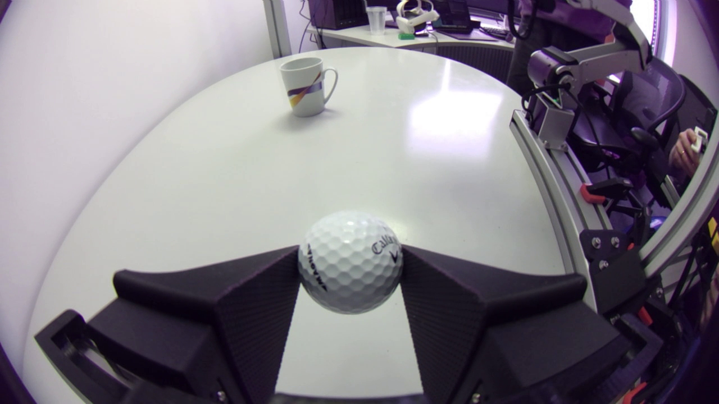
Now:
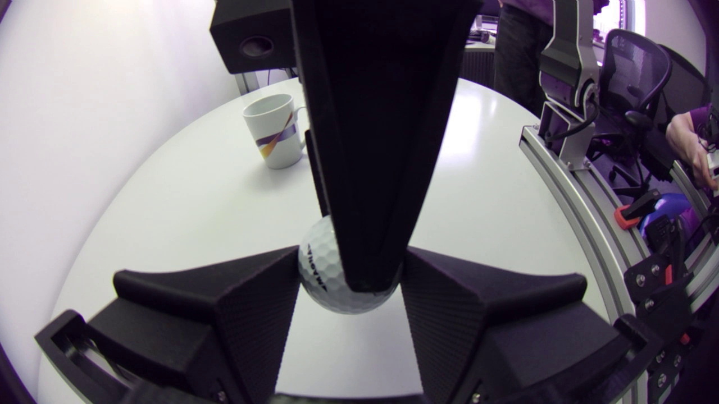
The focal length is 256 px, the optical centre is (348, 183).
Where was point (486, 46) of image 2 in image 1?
[508, 45]
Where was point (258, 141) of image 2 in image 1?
[289, 92]
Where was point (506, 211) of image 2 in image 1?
[483, 169]
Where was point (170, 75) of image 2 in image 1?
[210, 33]
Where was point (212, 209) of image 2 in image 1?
[243, 141]
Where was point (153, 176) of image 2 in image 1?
[188, 117]
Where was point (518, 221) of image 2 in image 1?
[492, 178]
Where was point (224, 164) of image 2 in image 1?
[256, 110]
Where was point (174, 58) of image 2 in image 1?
[216, 19]
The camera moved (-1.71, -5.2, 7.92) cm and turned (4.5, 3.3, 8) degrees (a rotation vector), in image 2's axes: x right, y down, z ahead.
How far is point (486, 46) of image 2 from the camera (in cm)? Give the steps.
Match in image 1: (508, 45)
Lens distortion: too large to triangulate
Estimated depth ≈ 100.1 cm
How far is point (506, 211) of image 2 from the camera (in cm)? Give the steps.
Match in image 1: (483, 169)
Lens distortion: too large to triangulate
Estimated depth ≈ 26.1 cm
